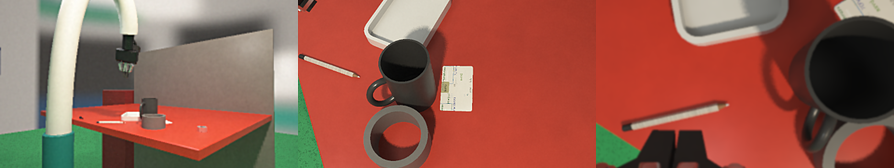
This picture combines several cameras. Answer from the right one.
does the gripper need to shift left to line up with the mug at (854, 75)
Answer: No
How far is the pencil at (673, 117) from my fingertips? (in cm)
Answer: About 20.7 centimetres
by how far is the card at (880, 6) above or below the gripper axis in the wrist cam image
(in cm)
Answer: 4.8 centimetres up
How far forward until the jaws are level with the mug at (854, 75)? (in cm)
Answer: About 17.4 centimetres
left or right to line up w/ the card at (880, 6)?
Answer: Right
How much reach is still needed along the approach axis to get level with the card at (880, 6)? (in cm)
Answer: About 19.4 centimetres
